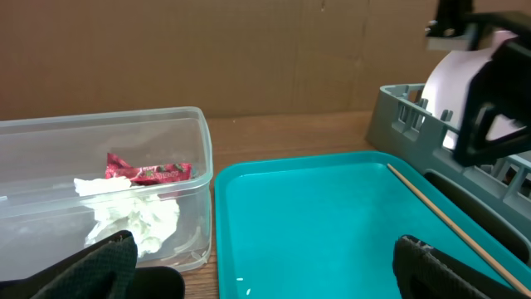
Query: How far ahead of the fingertips, in the direction they point, is the small red sauce packet at (148,175)?
A: 89 cm
B: 22 cm
C: 180 cm
D: 45 cm
Result: B
Query: To center the gripper on the small red sauce packet at (148,175), go left or right?
A: left
B: right
Result: A
